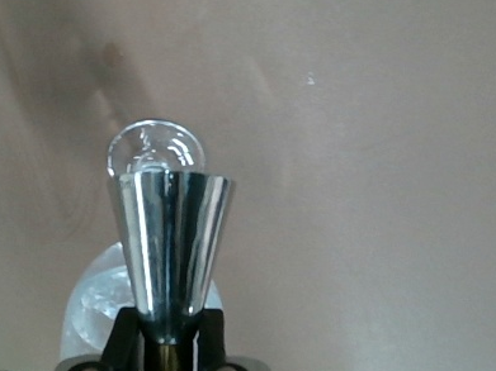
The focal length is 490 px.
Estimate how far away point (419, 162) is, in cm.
36.3
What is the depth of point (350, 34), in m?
0.30
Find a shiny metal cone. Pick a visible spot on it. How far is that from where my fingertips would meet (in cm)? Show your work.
Where the fingertips would meet: pixel (169, 356), depth ≈ 16.4 cm
Shiny metal cone: pixel (169, 210), depth ≈ 14.1 cm
Forward = object depth - fingertip depth = 14.1 - 16.4 = -2.3 cm
Right of the fingertips ≈ 0.1 cm
Down from the fingertips ≈ -5.1 cm
Distance = sqrt(forward^2 + right^2 + down^2) = sqrt((-2.3)^2 + 0.1^2 + (-5.1)^2) = 5.6 cm
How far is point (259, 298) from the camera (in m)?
0.44
